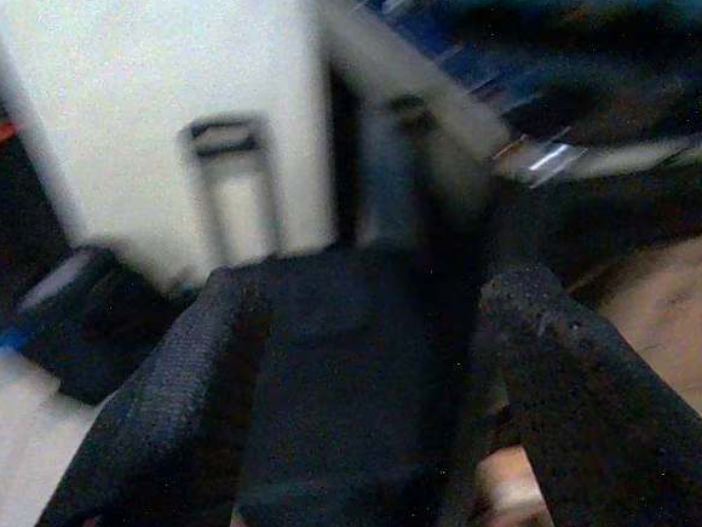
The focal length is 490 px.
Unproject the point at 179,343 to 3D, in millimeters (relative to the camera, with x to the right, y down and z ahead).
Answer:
(-25, 12, 72)

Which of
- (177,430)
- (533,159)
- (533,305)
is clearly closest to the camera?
(177,430)

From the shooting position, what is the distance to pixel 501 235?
286 mm

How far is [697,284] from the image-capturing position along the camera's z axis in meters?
0.359

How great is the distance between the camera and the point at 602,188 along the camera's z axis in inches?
9.89

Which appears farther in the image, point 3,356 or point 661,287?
point 3,356

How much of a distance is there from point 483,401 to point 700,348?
0.681 ft

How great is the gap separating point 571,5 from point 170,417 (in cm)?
43.9

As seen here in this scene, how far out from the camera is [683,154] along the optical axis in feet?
0.830

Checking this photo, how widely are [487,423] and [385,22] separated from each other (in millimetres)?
358

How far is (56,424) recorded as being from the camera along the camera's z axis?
936 millimetres

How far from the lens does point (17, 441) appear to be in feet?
3.013

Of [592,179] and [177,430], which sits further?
[592,179]

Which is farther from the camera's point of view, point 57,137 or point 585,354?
point 57,137

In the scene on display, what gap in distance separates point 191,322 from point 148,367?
0.033 feet

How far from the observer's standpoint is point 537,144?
238 mm

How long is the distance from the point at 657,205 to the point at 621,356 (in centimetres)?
24.0

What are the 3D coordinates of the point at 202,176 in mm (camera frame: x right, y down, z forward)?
(-311, -183, 1016)

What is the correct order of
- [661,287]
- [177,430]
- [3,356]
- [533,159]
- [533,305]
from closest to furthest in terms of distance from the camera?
[177,430] → [533,305] → [533,159] → [661,287] → [3,356]

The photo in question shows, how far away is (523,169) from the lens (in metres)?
0.248

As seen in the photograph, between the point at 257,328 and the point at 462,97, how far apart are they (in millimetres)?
239

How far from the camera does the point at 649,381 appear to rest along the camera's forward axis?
68mm

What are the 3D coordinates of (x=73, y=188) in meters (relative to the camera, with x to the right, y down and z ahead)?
(-0.595, -0.161, 1.034)
